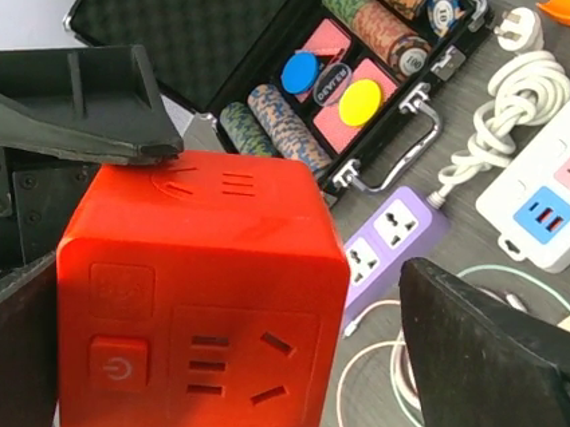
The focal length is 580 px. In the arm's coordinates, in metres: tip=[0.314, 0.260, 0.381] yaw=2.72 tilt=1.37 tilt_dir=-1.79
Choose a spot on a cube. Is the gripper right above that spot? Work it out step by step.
Cube: at (197, 315)
Where the gripper would land: (240, 259)
Offset right in the image ≈ 0.012 m (measured parallel to the ground, though from here the point appears left of the landing spot)
Offset up in the image ≈ -0.020 m
Image right, in the arm's axes = (cos(yaw), sin(yaw)) = (cos(2.72), sin(2.72)) = (-0.912, 0.409)
Image up, in the arm's axes = (-sin(yaw), cos(yaw)) = (-0.409, -0.912)
Move = offset right × image right + offset up × image up = 0.012 × (-0.912, 0.409) + (-0.020) × (-0.409, -0.912) = (-0.003, 0.023) m
New position = tip + move = (0.314, 0.260) + (-0.003, 0.023) = (0.311, 0.283) m
Distance to move = √((-0.003)² + 0.023²) = 0.023 m
Lined up (within 0.02 m)? 0.023 ≥ 0.02, so no
